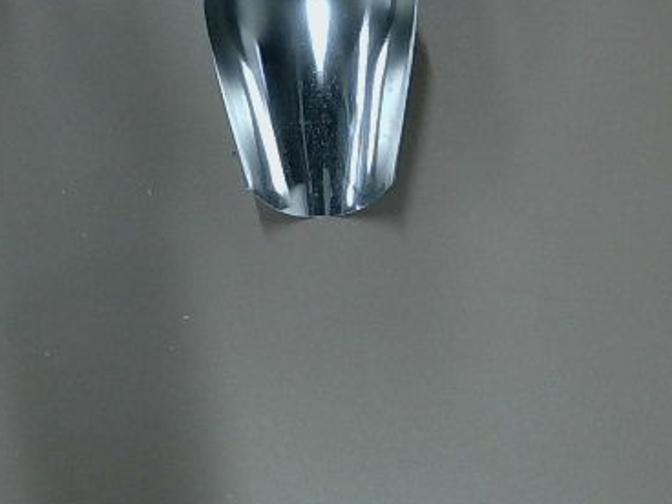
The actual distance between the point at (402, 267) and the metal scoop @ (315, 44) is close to 11.3 cm.
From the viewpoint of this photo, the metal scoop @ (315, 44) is 37.7 cm away.
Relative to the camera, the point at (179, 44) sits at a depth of 41.2 cm.
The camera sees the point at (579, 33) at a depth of 40.9 cm.
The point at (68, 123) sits 41.2 cm from the camera.
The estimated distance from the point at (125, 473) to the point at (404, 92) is 22.4 cm.
